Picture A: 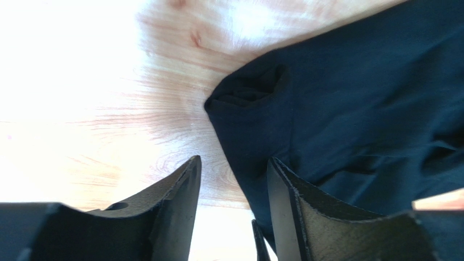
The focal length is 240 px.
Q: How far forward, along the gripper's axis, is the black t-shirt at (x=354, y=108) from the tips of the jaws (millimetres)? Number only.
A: 50
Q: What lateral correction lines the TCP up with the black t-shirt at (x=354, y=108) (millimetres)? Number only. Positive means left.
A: -93
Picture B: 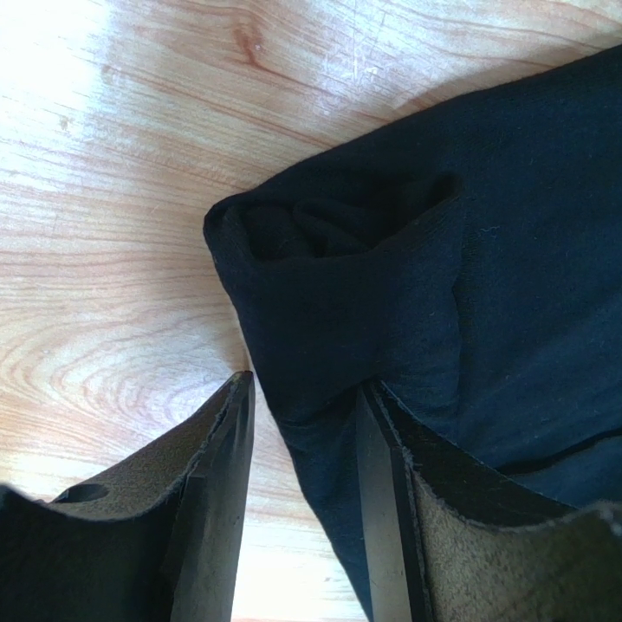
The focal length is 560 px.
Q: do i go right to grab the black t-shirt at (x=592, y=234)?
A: yes
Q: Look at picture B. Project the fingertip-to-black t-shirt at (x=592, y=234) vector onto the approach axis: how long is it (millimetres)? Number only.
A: 25
